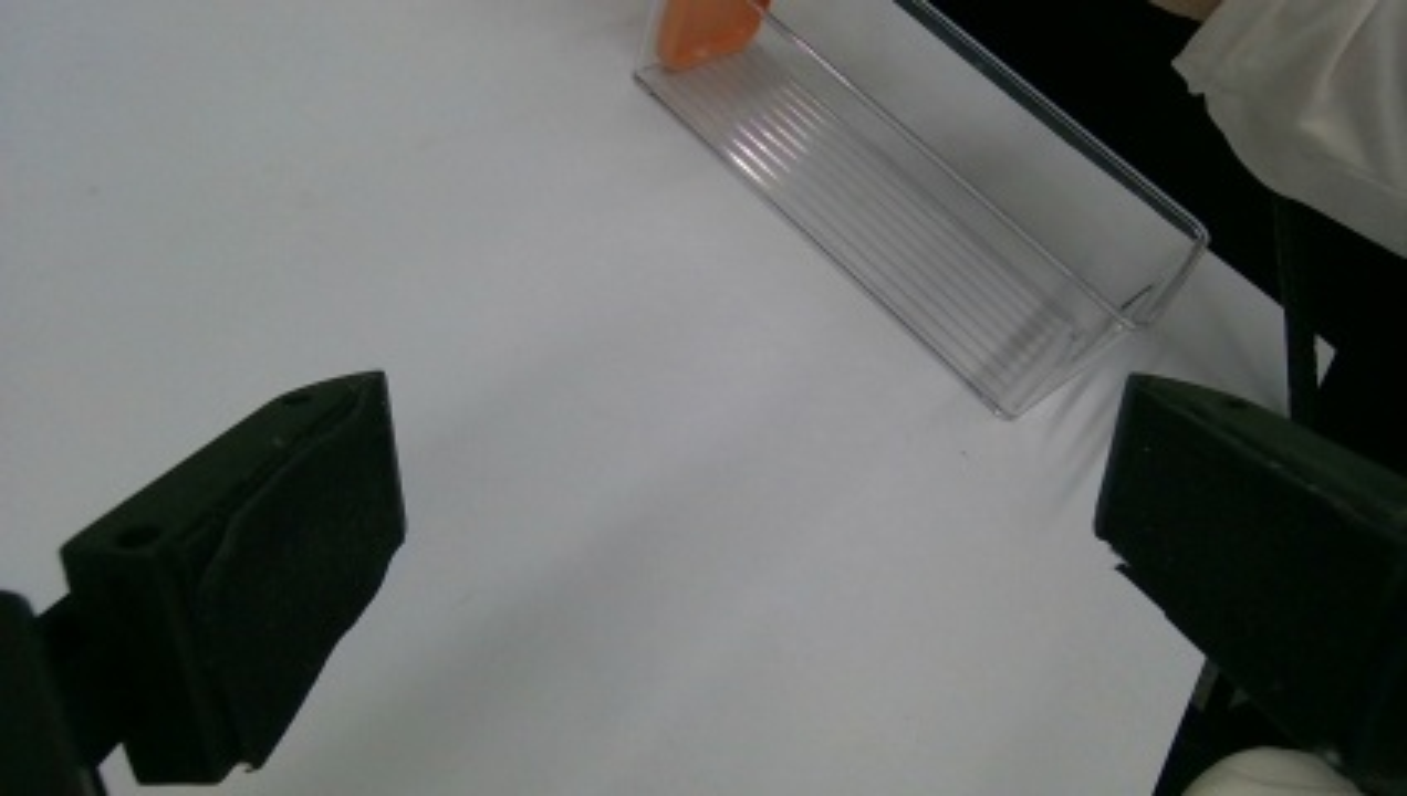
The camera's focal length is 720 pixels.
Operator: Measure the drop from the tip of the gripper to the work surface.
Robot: 13cm
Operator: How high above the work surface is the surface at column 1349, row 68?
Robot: 14cm
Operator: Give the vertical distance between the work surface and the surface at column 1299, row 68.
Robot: 13cm
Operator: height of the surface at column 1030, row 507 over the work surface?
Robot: 0cm
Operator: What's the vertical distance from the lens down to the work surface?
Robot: 22cm
